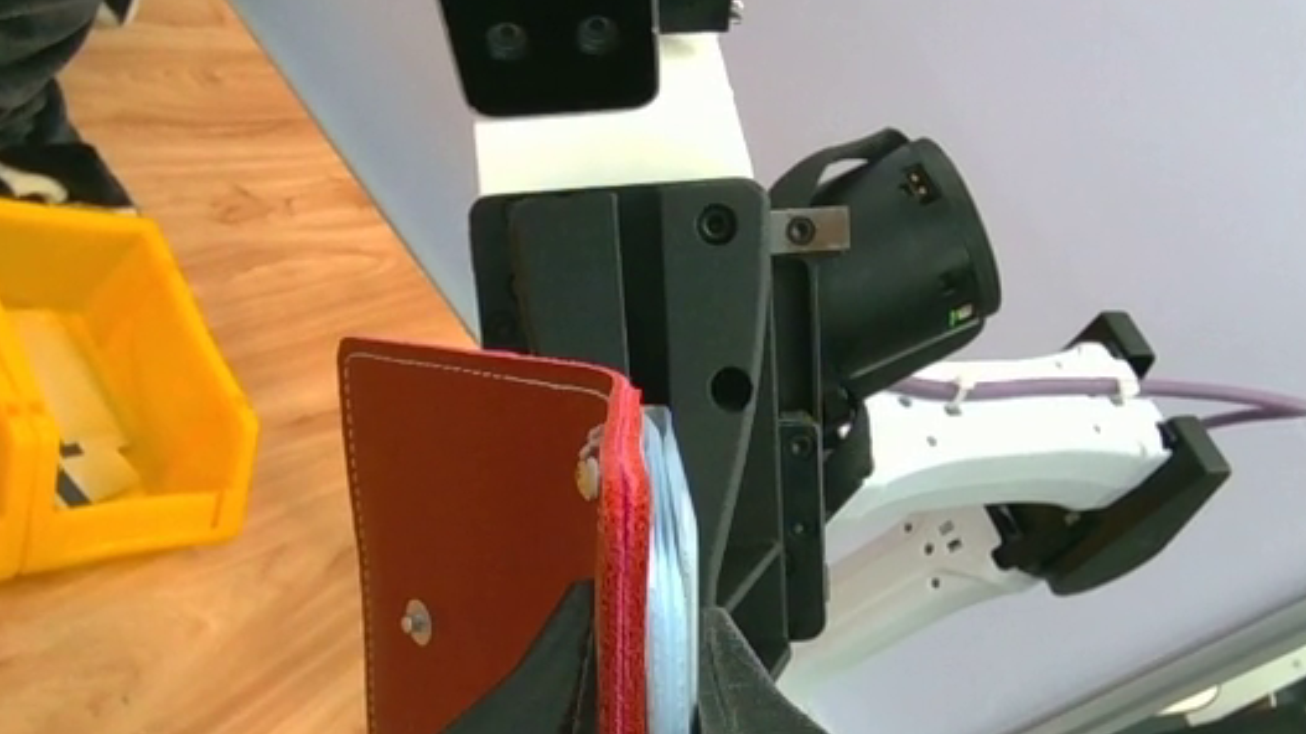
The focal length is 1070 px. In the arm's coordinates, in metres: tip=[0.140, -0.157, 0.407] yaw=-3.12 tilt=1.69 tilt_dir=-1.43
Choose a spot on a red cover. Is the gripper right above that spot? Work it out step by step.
Red cover: at (494, 437)
Where the gripper would land: below the picture
Offset right in the picture ≈ -0.022 m
Offset up in the picture ≈ 0.028 m
Picture right, in the arm's axes = (cos(yaw), sin(yaw)) = (cos(-3.12), sin(-3.12)) = (-1.000, -0.022)
Picture up, in the arm's axes = (-sin(yaw), cos(yaw)) = (0.022, -1.000)
Move = offset right × picture right + offset up × picture up = -0.022 × (-1.000, -0.022) + 0.028 × (0.022, -1.000) = (0.023, -0.028) m
New position = tip + move = (0.140, -0.157) + (0.023, -0.028) = (0.163, -0.185) m
Distance to move = √(0.023² + (-0.028)²) = 0.036 m
Lined up (within 0.02 m)? 0.036 ≥ 0.02, so no
